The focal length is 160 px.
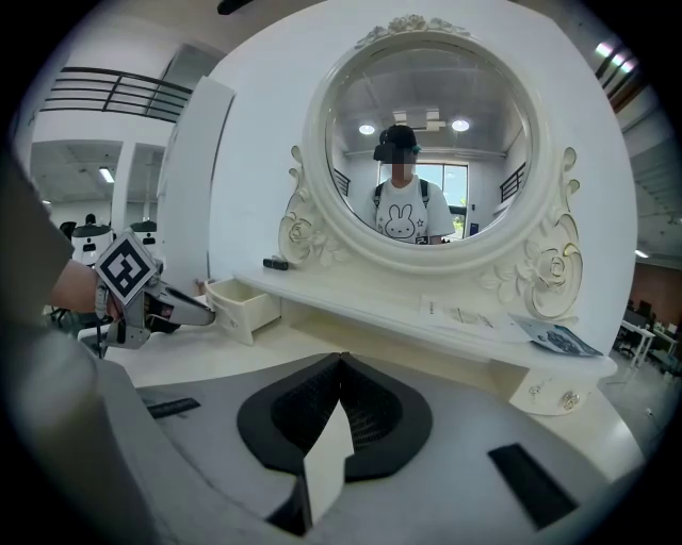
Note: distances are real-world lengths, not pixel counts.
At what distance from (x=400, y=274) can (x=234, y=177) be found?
74.3 cm

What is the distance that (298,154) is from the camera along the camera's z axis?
33.4 centimetres

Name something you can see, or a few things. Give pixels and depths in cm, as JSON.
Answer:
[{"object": "drawer", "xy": [244, 308], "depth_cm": 22.0}]

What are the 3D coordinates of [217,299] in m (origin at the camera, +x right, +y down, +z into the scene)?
(-0.207, 0.047, 0.229)

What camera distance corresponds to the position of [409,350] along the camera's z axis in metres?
0.25

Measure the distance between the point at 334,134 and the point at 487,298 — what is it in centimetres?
47.4

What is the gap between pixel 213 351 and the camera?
201 mm

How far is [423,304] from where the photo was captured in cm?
22.3

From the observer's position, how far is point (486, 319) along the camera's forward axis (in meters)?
0.18

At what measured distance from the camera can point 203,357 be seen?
0.18m

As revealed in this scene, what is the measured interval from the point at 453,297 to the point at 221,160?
1125 mm

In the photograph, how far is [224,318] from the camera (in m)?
0.23

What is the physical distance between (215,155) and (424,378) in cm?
121.9

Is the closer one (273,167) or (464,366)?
(464,366)

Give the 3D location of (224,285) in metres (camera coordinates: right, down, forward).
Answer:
(-0.250, 0.030, 0.300)

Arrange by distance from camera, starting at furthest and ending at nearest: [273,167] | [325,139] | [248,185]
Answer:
[248,185] → [273,167] → [325,139]

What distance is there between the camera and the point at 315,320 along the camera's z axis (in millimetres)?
327
